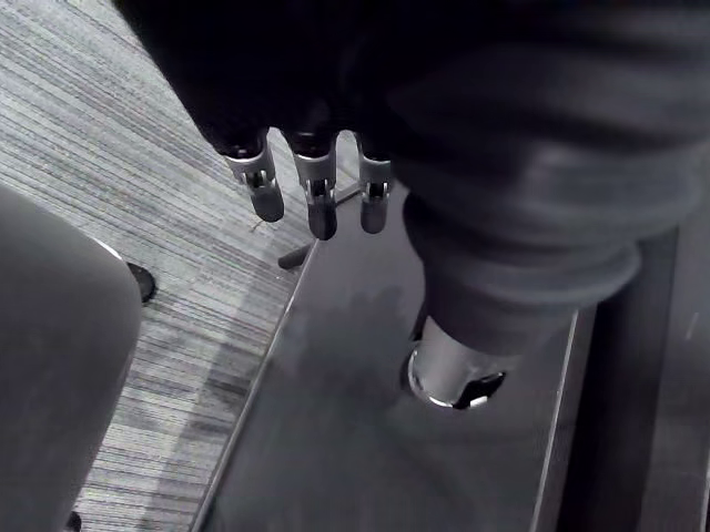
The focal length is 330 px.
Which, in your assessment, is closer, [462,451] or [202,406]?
[462,451]

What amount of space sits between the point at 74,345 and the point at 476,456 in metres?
0.166

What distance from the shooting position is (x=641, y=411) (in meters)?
0.099

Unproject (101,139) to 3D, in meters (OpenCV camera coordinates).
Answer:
(-0.384, -0.204, 0.487)

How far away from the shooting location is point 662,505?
87 mm

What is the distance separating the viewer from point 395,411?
18.7cm

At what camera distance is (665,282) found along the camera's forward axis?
108mm

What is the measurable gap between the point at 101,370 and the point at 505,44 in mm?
179

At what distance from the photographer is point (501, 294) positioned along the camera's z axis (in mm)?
71

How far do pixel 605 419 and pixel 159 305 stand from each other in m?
0.578

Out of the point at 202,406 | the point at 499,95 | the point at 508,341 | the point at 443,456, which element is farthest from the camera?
the point at 202,406

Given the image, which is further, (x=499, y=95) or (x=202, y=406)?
(x=202, y=406)

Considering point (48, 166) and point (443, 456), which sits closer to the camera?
point (443, 456)

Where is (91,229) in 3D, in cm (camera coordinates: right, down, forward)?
(-39.2, -7.0, 48.1)

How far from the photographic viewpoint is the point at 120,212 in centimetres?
49.9

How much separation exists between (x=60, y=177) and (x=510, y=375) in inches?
23.97

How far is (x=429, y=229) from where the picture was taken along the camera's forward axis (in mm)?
73

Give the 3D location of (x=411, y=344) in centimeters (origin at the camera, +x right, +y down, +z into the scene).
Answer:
(2.9, 4.0, 20.3)

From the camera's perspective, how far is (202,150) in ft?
1.840

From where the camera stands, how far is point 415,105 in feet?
0.164

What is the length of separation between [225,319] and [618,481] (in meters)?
0.574

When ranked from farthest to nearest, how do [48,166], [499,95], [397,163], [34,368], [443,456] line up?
1. [48,166]
2. [443,456]
3. [34,368]
4. [397,163]
5. [499,95]

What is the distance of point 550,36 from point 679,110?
1.9 cm
